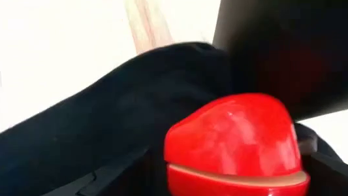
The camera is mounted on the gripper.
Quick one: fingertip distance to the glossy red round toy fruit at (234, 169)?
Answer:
0.032 meters
